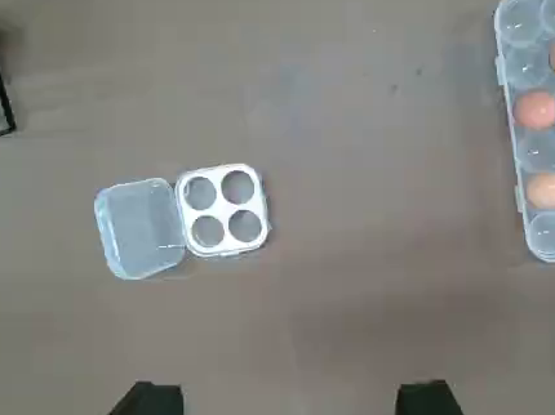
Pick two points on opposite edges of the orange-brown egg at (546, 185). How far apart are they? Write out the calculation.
Physical size ≈ 3.8 cm
Opposite edges: (546, 173), (546, 208)
Size in pixels = 208 - 173 = 35 px
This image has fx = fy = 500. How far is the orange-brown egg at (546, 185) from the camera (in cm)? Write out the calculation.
Distance from the camera = focal length * physical size / size in pixels = 500 * 3.8 / 35 = 54.3 cm
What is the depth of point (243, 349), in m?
0.652
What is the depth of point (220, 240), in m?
0.609
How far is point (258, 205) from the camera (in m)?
0.585
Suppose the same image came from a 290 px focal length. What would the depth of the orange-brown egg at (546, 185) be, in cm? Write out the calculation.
Distance from the camera = focal length * physical size / size in pixels = 290 * 3.8 / 35 = 31.5 cm
